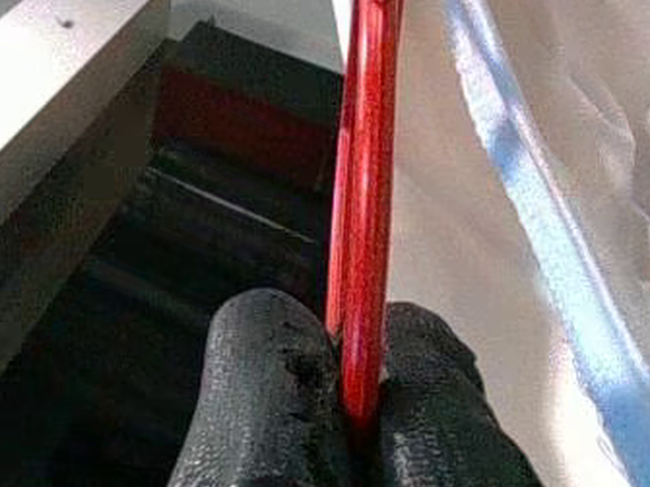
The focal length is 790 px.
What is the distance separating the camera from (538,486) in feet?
0.226

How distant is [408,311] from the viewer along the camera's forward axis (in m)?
0.088

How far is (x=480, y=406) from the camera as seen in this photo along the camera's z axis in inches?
2.84

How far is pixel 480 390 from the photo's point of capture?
0.077 meters

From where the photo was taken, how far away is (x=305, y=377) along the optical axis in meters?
0.071

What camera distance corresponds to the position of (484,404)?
0.242 feet

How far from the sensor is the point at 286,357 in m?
0.073

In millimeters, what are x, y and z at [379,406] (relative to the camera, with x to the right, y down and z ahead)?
(5, 15, 73)

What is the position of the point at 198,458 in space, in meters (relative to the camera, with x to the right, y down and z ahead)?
(-0.011, 0.018, 0.066)

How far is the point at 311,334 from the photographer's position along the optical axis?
3.06 inches

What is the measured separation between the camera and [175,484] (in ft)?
0.215

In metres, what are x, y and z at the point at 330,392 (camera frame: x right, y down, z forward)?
(0.000, 0.014, 0.072)
